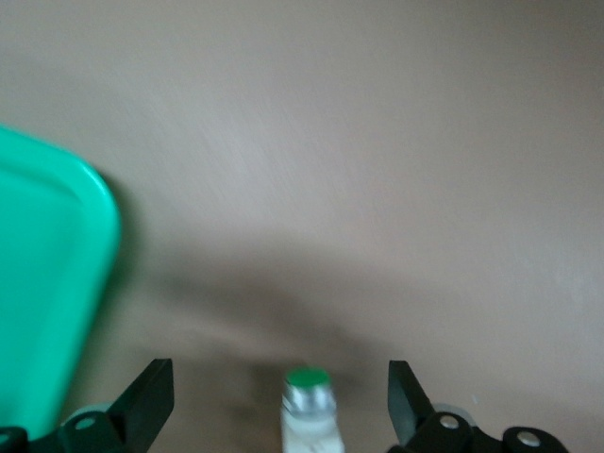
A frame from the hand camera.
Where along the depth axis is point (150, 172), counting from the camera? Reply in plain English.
The z-distance from the camera to point (150, 172) is 0.206 meters.
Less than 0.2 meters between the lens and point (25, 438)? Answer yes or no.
Yes.
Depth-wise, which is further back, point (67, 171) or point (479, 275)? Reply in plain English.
Between point (67, 171) and point (479, 275), the one lying at greater depth is point (479, 275).
